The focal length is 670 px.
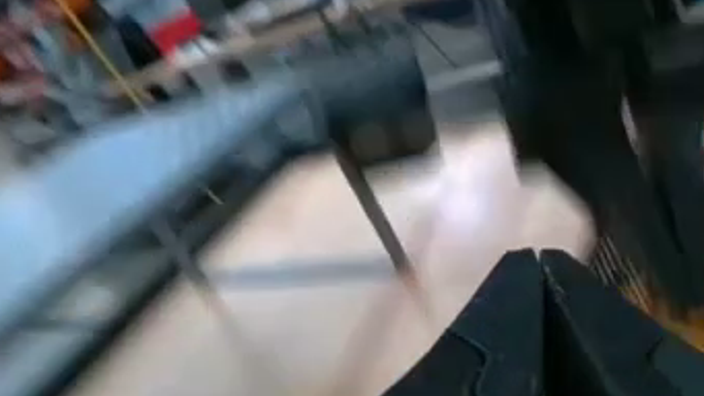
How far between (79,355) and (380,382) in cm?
30.4

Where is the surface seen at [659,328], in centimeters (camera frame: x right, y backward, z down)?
(3.5, -7.2, 1.5)

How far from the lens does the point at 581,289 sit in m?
0.085

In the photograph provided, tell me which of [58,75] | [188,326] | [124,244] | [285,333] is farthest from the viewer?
[58,75]

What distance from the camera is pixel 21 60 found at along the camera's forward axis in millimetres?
3034

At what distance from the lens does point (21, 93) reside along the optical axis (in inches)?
124.32

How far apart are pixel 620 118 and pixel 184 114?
1.132ft

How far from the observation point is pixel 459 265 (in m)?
0.456

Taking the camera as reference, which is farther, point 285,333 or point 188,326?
point 188,326

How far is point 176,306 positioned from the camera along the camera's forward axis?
0.616 meters

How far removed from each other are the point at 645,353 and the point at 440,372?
2.1 cm

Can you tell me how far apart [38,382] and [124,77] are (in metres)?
2.228

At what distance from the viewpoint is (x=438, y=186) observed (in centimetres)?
57.9

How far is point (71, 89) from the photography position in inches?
116.46

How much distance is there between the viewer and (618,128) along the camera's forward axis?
18.7 centimetres

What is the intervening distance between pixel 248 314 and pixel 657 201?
0.404 m

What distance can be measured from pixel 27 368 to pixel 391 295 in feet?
1.041

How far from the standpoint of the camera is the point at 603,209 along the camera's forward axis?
0.198 m

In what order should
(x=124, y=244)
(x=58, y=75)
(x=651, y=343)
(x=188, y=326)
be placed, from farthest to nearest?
1. (x=58, y=75)
2. (x=188, y=326)
3. (x=124, y=244)
4. (x=651, y=343)

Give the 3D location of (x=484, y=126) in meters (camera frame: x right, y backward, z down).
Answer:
(0.131, -0.647, -0.070)

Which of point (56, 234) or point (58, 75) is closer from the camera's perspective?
point (56, 234)

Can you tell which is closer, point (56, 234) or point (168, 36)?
point (56, 234)

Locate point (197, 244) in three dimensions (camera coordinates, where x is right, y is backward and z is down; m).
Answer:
(-0.144, -0.689, 0.044)
